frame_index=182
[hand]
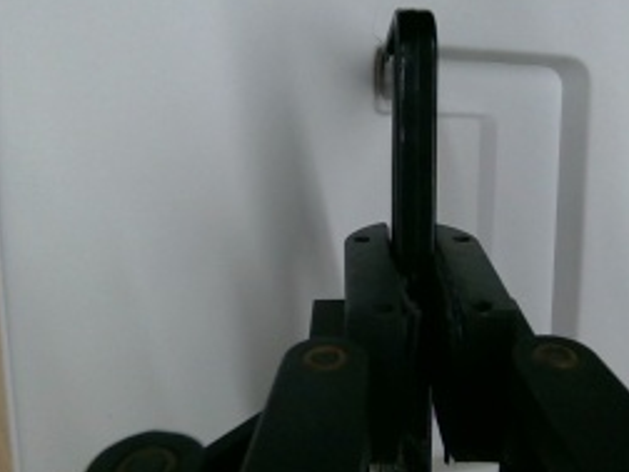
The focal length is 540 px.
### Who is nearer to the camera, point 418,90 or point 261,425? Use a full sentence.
Checking point 418,90 against point 261,425, the one with less depth is point 261,425.

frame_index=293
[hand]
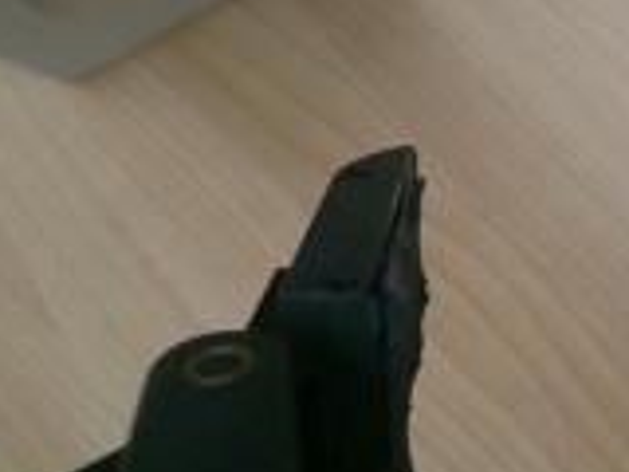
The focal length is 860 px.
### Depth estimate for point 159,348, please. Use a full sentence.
Point 159,348 lies at roughly 0.325 meters from the camera.

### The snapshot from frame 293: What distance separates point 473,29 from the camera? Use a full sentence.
The depth of point 473,29 is 0.314 meters.

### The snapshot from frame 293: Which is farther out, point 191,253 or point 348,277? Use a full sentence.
As for point 191,253 and point 348,277, the farther away is point 191,253.

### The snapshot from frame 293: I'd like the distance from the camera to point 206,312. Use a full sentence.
Looking through the camera, point 206,312 is about 0.323 meters away.

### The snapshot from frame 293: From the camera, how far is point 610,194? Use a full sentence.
The depth of point 610,194 is 0.307 meters.

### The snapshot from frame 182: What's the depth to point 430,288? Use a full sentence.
The estimated depth of point 430,288 from the camera is 0.092 meters.

